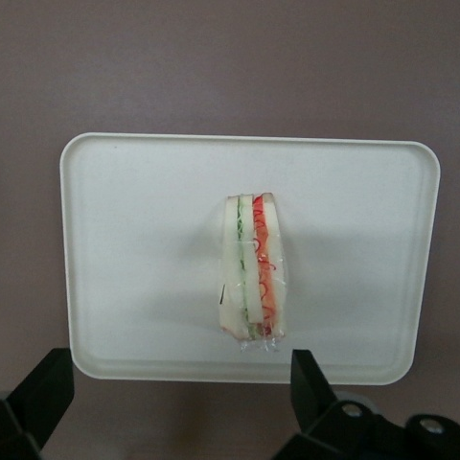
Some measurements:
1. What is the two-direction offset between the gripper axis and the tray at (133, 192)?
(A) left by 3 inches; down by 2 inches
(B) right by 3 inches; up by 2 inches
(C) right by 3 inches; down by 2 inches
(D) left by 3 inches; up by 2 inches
D
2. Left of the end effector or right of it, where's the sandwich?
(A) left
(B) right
B
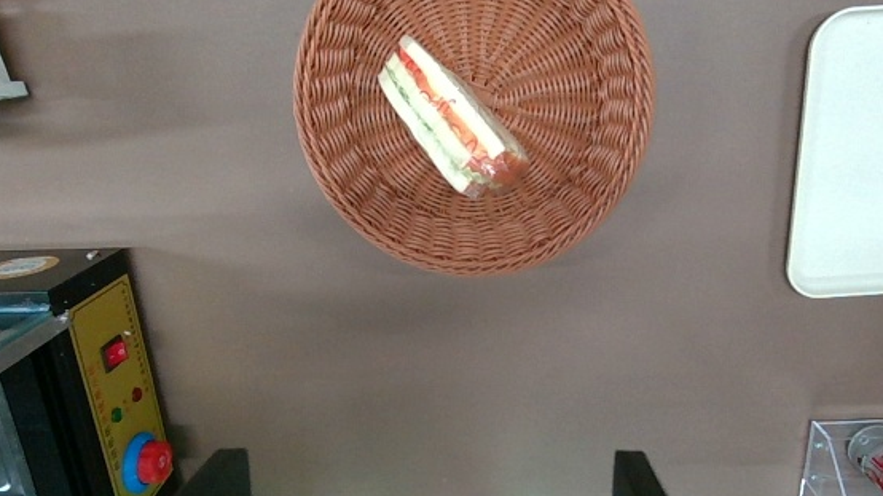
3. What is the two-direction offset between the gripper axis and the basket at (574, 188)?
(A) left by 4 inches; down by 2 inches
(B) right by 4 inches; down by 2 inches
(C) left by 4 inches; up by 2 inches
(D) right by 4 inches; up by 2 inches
D
